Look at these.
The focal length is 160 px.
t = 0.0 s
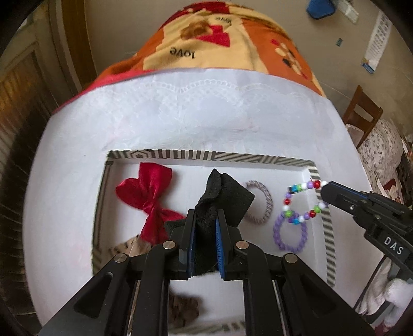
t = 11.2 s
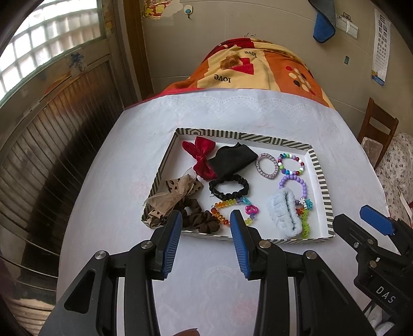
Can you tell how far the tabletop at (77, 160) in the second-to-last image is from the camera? about 20.2 centimeters
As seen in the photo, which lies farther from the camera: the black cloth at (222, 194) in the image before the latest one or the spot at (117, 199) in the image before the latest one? the spot at (117, 199) in the image before the latest one
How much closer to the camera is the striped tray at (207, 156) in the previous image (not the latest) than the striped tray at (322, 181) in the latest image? 5.5 centimeters
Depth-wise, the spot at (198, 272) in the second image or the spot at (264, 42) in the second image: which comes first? the spot at (198, 272) in the second image
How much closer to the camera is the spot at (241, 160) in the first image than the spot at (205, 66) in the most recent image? 27.9 centimeters
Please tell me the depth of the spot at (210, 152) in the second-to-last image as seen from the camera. about 20.7 centimeters
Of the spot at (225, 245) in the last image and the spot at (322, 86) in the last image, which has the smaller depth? the spot at (225, 245) in the last image
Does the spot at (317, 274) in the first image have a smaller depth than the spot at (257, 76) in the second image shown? yes
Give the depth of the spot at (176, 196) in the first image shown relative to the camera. about 20.8 centimeters
